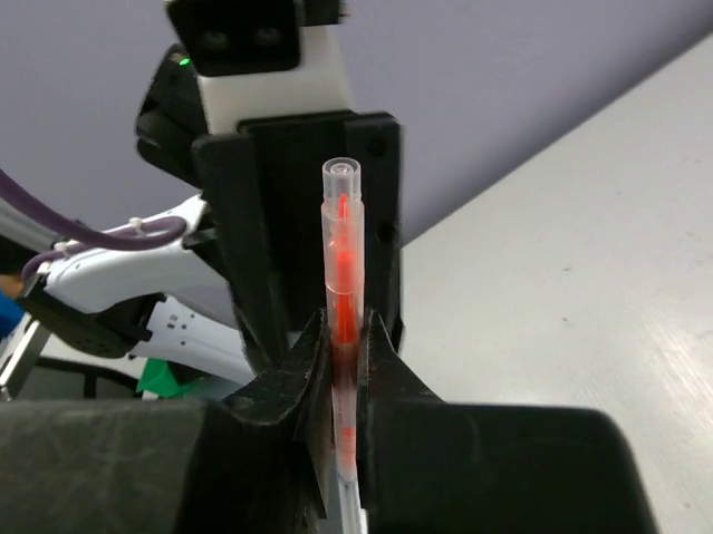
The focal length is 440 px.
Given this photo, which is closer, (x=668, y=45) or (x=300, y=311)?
(x=300, y=311)

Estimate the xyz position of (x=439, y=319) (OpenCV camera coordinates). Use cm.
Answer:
(12.5, 7.9, 66.3)

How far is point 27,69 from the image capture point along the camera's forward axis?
555 mm

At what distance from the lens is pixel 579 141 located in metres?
0.653

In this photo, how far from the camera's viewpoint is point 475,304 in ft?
2.070

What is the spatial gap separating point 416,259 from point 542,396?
1.070ft

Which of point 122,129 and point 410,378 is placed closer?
point 410,378

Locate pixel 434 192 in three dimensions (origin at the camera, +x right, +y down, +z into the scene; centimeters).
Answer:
(13.8, -13.2, 77.2)

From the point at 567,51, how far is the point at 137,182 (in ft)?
2.209

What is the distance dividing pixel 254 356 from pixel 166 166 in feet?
0.423

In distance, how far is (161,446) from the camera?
33 millimetres

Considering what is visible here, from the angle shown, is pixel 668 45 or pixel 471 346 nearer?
pixel 471 346

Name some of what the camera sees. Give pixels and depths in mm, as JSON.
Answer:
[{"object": "orange-red pen", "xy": [343, 239], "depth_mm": 112}]

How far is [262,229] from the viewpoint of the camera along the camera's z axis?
164 mm

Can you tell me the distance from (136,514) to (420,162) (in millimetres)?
733

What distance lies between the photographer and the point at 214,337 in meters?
0.519

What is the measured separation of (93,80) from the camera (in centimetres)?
57.1

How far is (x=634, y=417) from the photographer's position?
1.411ft
